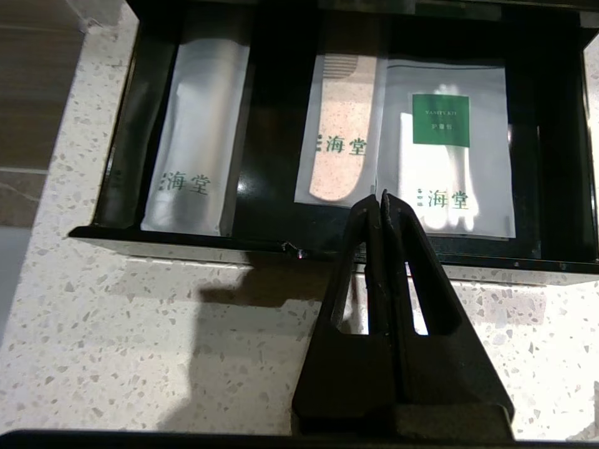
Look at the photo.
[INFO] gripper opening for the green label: 3.2 cm.
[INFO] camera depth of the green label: 22.6 cm.
